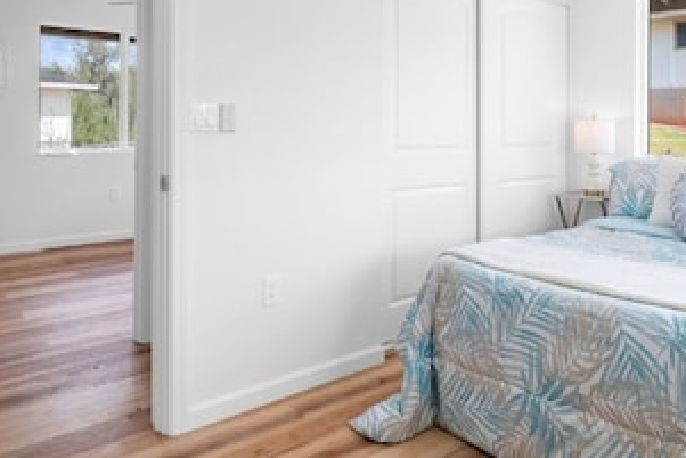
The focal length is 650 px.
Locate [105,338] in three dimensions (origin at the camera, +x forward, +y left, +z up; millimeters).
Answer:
(3952, 1294, -589)

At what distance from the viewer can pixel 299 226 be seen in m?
2.97

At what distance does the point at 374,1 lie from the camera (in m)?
3.09

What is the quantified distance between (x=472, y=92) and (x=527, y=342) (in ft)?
6.73

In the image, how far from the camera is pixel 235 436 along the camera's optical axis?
105 inches

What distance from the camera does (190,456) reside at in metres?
2.53

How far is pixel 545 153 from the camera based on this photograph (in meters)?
4.25

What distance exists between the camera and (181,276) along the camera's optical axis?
2644 millimetres

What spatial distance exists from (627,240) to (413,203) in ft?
3.85

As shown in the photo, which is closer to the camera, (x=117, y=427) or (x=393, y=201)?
(x=117, y=427)

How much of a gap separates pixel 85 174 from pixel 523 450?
5.66 metres

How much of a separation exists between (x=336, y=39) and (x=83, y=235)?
4.65m

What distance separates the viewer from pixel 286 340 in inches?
118

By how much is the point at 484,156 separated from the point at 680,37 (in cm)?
152

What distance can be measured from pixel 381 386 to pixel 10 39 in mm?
5110

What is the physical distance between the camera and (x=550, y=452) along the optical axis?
212cm

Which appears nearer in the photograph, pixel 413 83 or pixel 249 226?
pixel 249 226

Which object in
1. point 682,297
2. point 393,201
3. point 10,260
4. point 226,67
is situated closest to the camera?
point 682,297

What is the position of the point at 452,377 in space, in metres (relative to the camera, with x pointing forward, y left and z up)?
(2.49, -0.43, -0.55)

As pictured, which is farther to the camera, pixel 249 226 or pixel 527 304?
pixel 249 226

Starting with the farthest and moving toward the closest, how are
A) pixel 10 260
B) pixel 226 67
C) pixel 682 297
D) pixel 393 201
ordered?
pixel 10 260 → pixel 393 201 → pixel 226 67 → pixel 682 297

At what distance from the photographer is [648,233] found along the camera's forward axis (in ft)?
9.87

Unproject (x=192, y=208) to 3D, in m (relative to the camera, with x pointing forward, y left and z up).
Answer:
(2.65, 0.57, 0.09)
